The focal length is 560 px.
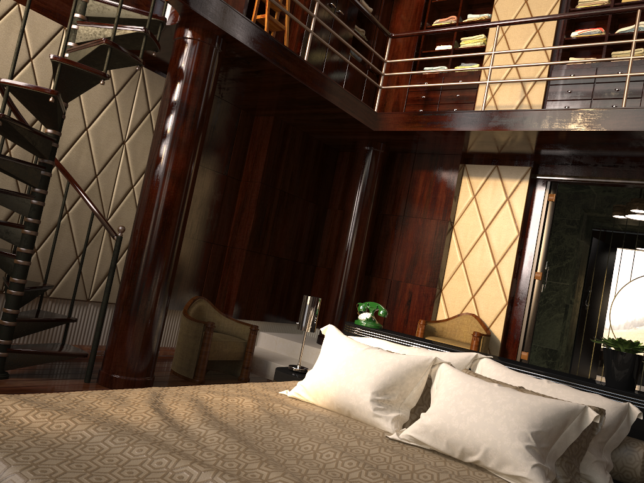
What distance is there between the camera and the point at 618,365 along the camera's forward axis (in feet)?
7.29

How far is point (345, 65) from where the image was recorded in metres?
5.40

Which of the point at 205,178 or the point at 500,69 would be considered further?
the point at 500,69

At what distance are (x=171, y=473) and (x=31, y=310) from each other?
2635 mm

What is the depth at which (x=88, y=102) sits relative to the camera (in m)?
3.82

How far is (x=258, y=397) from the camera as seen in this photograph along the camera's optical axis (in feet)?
6.70

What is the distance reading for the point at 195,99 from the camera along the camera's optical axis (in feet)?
11.1

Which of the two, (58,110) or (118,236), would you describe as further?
(118,236)

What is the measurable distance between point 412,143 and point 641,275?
2.93 metres

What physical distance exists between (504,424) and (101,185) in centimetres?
328

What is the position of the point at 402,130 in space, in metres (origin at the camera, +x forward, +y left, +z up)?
(4.65, -0.67, 0.92)

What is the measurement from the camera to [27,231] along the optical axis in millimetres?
3025

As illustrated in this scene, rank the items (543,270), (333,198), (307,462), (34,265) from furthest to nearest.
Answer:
(333,198)
(543,270)
(34,265)
(307,462)

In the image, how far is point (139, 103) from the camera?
4139 mm

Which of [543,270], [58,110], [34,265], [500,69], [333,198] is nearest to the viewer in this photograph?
[58,110]

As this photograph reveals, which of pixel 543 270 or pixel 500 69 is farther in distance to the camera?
pixel 500 69

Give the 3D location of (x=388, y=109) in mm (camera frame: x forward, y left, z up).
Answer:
(5720, -680, 1358)

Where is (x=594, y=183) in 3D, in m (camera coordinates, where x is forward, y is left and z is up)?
(4.57, -2.23, 0.47)

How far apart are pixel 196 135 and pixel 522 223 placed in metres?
2.83

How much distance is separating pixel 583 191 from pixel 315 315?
4168 millimetres

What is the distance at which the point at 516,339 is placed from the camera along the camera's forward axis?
15.4 ft

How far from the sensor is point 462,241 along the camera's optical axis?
496 centimetres

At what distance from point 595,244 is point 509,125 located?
2.70m
